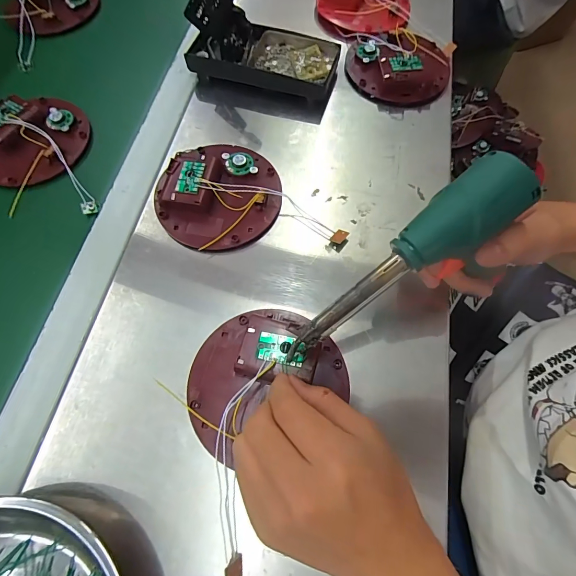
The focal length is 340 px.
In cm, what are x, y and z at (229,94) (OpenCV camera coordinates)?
(-7.0, -23.1, 40.6)

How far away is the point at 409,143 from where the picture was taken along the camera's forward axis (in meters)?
0.370

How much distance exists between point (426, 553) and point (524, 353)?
249mm

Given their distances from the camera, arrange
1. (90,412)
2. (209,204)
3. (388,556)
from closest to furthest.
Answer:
1. (388,556)
2. (90,412)
3. (209,204)

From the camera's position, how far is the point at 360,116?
38.6 cm

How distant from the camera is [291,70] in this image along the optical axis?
39.3cm

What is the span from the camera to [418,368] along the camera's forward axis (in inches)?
22.99

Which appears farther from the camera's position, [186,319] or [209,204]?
[209,204]

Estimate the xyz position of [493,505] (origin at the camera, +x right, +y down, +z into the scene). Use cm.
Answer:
(18.1, 19.2, 30.0)

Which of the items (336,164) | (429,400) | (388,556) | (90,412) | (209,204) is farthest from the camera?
(429,400)

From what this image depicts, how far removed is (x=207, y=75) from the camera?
39.7cm

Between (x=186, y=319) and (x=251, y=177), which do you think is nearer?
(x=186, y=319)

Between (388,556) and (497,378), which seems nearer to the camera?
(388,556)

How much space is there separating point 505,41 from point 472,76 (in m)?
0.122

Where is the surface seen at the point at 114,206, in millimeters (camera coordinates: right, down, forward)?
(-170, -80, 333)

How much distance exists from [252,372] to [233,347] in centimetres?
3.1

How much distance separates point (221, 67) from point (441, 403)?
1.887ft

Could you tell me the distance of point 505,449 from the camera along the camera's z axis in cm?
31.2

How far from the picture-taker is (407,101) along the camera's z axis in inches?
15.27

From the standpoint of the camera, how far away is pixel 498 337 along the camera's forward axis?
1.377ft

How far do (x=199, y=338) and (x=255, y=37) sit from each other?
36.2 cm

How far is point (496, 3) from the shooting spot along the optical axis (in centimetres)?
75.8

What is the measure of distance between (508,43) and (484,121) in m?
0.294
